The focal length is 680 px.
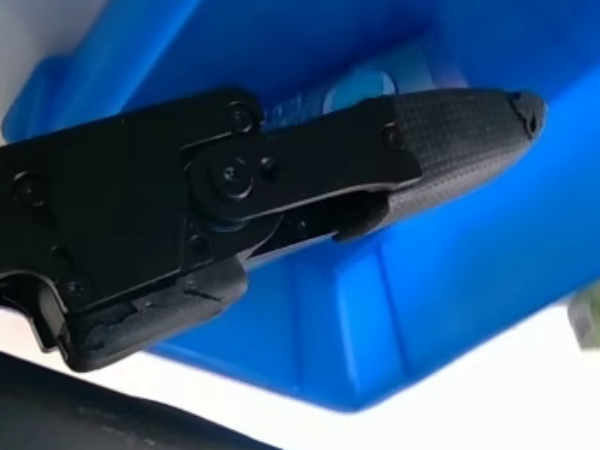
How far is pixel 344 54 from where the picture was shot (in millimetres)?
233

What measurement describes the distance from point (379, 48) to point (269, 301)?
103mm

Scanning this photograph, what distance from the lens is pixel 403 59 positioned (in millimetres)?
232

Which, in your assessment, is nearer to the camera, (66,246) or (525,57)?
(66,246)

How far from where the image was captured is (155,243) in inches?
3.31

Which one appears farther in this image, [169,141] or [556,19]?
[556,19]

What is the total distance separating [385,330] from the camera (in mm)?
273

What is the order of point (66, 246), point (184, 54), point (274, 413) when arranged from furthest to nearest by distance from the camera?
point (274, 413) → point (184, 54) → point (66, 246)

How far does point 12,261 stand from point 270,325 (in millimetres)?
192

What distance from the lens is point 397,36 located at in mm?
233

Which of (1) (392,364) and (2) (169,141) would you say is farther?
(1) (392,364)

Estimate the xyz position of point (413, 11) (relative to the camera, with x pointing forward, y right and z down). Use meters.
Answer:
(0.227, 0.037, -0.069)

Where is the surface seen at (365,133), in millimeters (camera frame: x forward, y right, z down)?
(102, 10, -13)

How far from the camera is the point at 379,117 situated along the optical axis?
0.343 feet

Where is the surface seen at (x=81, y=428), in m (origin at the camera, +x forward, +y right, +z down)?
(0.064, -0.021, 0.020)

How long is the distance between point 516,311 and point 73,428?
0.211 m

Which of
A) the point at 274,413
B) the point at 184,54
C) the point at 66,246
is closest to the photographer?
the point at 66,246

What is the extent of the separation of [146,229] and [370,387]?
0.655ft

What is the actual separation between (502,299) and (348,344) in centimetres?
6.6

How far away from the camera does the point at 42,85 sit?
0.213 m

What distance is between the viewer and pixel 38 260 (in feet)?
0.252

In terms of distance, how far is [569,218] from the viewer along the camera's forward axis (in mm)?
252
